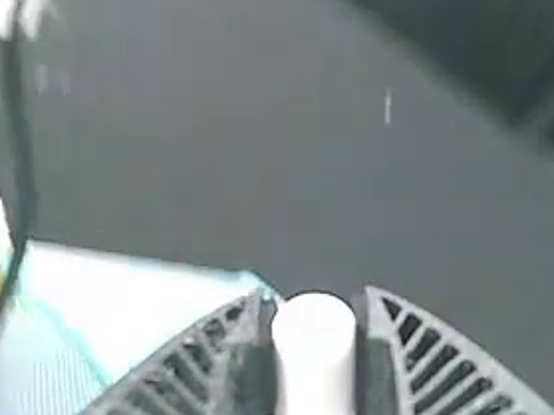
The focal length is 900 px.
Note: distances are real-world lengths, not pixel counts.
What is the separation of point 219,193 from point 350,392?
1.074 ft

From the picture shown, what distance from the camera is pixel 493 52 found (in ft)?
2.514

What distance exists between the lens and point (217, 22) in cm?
53.6

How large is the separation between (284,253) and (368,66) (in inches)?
6.26

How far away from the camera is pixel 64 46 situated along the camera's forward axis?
0.496 meters

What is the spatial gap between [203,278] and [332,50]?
19.3 cm

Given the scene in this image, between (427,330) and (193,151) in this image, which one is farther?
(193,151)

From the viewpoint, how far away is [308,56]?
534 millimetres

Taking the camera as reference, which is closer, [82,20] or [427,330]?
[427,330]

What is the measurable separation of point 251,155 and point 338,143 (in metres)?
0.052

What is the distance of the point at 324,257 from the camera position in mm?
439

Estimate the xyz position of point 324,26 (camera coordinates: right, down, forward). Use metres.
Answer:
(0.029, -0.113, 0.556)

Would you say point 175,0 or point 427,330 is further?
point 175,0

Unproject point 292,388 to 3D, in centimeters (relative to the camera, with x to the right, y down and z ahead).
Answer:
(0.2, 2.5, 12.5)

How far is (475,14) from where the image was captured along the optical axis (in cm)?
75.3

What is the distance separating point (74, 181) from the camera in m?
0.437

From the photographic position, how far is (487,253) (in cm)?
46.3

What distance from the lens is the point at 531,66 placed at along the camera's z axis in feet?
2.489

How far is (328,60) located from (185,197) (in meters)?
0.145

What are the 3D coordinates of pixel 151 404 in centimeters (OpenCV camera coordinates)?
(-1.4, 2.2, 10.3)

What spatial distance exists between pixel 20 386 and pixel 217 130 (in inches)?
6.83
